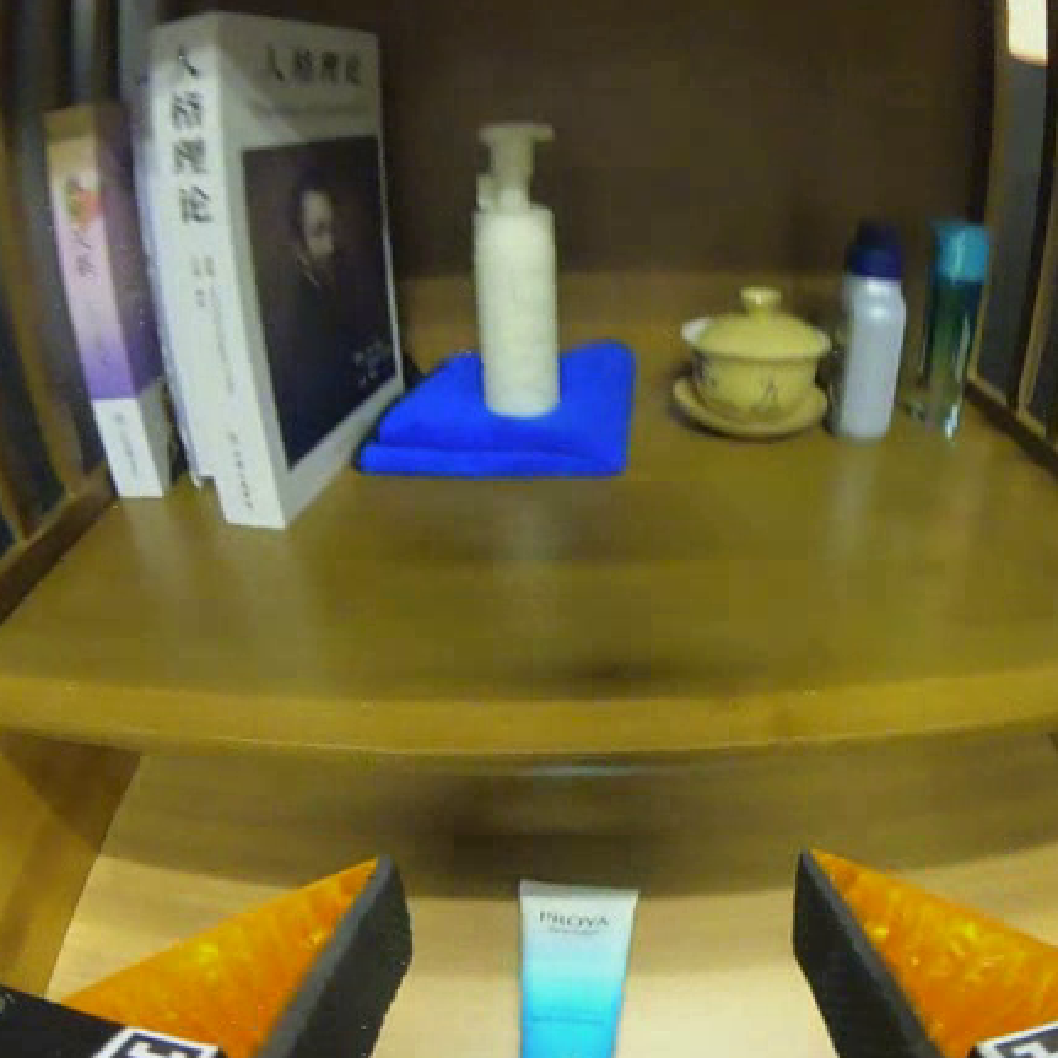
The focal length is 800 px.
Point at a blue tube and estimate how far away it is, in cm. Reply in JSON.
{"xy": [573, 997], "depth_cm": 25.6}
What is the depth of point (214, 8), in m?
0.37
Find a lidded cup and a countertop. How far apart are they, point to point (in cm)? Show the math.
Lidded cup: at (757, 362), depth ~ 40.1 cm
Countertop: at (597, 612), depth ~ 30.4 cm
Difference in the image plane ~ 15.8 cm
Depth difference = 40.1 - 30.4 = 9.7 cm
Total distance = sqrt(difference in the image plane**2 + depth difference**2) = sqrt(15.8**2 + 9.7**2) = 18.5 cm
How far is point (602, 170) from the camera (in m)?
0.46
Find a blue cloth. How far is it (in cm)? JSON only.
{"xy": [497, 440], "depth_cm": 40.2}
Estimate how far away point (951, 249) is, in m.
0.39
